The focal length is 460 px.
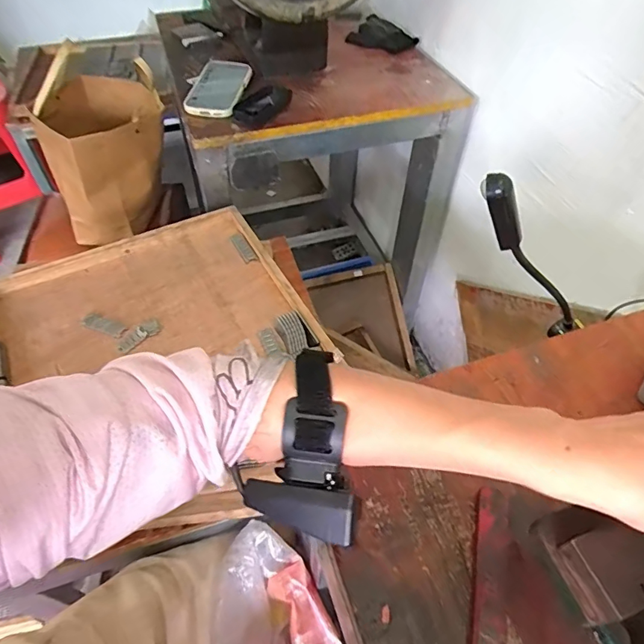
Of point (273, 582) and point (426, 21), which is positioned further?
point (426, 21)

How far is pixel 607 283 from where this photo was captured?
0.733 metres

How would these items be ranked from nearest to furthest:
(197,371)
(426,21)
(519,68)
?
(197,371), (519,68), (426,21)

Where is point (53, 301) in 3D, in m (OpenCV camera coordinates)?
(-0.399, -0.030, 0.688)

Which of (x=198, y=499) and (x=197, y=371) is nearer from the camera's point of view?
(x=197, y=371)

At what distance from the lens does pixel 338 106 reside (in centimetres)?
81.6

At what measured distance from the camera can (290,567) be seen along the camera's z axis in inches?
22.88

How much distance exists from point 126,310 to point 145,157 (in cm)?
42.2

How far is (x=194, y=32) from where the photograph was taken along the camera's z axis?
930mm

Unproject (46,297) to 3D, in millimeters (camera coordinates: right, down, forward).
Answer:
(-412, -37, 694)

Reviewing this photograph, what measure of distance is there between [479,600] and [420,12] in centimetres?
102.9

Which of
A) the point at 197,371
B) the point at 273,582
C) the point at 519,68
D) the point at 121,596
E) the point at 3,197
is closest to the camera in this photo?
the point at 197,371

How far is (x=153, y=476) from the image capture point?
0.795 ft

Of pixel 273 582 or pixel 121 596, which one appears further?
pixel 273 582

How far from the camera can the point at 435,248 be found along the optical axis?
1.099m

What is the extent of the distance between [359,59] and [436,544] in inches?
36.92

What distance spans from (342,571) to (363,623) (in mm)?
35

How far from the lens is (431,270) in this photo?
1.149 m

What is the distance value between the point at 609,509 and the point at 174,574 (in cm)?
50.1

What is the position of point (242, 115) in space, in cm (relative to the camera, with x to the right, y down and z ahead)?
(-12.4, -32.4, 72.6)

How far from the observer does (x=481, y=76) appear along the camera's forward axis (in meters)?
0.839

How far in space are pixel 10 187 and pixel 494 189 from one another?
1.667 metres

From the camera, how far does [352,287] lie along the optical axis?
1.240m
